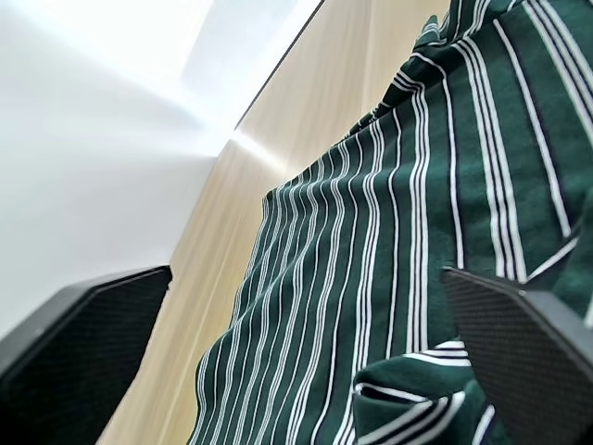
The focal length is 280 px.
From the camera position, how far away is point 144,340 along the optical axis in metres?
0.08

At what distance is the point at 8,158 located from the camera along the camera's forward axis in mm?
586

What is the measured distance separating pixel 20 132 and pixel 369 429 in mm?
869

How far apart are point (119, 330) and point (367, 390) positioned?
8.3 cm

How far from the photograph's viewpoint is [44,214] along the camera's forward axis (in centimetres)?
60.8

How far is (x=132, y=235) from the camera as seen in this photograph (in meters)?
0.70

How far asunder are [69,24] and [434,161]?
0.98 metres

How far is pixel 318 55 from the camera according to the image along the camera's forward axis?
0.45m

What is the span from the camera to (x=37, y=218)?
599 millimetres

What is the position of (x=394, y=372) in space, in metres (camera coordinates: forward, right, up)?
(0.103, 0.034, -0.048)

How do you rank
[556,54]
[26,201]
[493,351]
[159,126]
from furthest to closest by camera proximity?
[159,126] → [26,201] → [556,54] → [493,351]

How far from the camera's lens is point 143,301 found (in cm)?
7.7

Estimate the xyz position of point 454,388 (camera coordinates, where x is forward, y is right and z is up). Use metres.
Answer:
(0.094, 0.051, -0.049)

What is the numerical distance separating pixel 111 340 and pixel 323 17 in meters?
0.64

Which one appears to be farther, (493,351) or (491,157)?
(491,157)

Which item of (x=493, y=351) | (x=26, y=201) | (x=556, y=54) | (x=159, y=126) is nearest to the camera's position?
(x=493, y=351)

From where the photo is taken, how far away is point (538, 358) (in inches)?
2.10

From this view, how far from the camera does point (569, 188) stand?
0.333 ft

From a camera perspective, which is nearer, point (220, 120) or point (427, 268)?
point (427, 268)

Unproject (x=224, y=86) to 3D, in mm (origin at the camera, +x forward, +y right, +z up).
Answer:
(837, -228, 464)

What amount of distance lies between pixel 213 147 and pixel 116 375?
35.42 inches

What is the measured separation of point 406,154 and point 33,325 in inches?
7.47

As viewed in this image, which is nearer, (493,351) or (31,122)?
(493,351)
